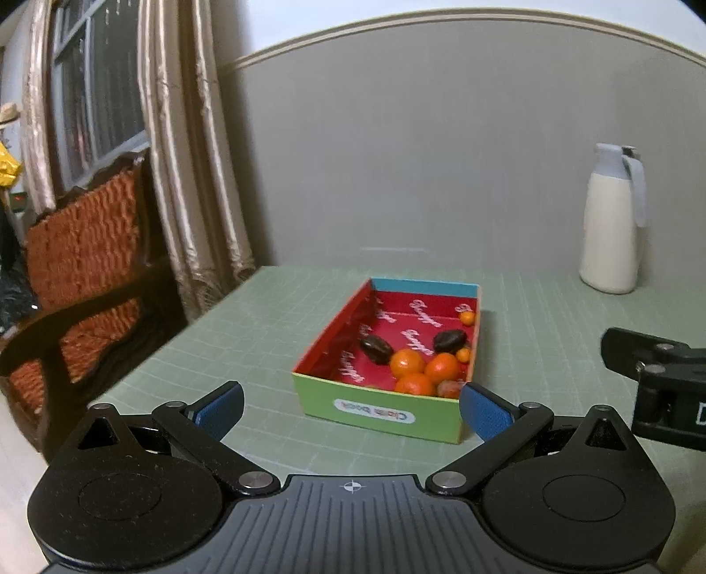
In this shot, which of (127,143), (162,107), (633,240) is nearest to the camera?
(633,240)

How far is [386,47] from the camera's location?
0.547m

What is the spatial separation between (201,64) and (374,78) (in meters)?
0.434

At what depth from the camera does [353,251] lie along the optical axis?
795mm

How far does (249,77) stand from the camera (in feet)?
2.194

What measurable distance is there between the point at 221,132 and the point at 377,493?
0.847m

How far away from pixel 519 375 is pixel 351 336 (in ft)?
0.757

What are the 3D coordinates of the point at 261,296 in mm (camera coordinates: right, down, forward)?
(-187, -19, 658)

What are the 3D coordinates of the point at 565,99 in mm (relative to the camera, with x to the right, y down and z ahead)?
(432, -419, 470)

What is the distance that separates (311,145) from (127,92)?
121.8 cm

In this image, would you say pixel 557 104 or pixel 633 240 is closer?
pixel 633 240

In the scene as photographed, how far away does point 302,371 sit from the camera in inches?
13.41

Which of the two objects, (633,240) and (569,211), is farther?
(569,211)

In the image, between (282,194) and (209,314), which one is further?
(282,194)

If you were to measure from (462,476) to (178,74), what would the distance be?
0.914m

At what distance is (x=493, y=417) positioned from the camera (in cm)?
10.3

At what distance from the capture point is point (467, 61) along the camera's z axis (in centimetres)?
51.0

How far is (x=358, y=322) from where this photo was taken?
48.1cm

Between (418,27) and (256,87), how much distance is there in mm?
423

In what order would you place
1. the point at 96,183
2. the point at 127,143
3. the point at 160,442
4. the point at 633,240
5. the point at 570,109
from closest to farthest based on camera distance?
the point at 160,442
the point at 633,240
the point at 570,109
the point at 96,183
the point at 127,143

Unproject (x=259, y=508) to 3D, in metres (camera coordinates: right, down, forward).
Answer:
(-0.017, 0.038, 0.051)

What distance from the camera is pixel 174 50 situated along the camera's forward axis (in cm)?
54.5

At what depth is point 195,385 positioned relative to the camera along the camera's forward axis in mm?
411
